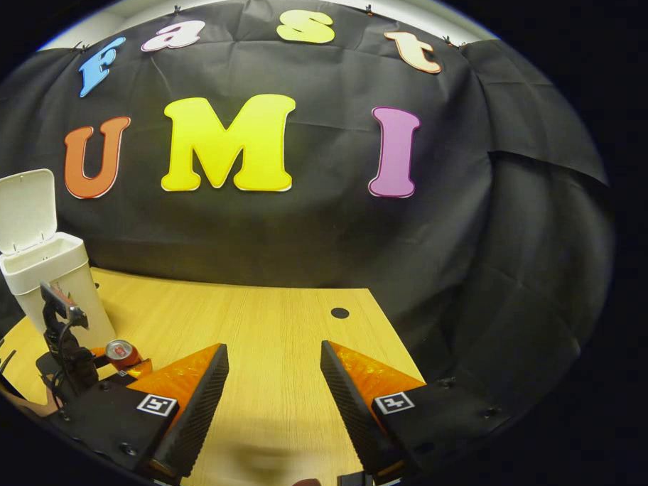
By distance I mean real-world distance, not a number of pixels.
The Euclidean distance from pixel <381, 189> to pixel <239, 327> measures 23.0 inches.
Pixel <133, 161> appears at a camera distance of 17.1 inches.
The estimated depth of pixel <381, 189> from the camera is 24.9 inches.
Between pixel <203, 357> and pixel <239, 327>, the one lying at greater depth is pixel <239, 327>.
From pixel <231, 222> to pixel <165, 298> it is 13.4 inches.
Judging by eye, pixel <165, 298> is 21.2 inches from the camera.
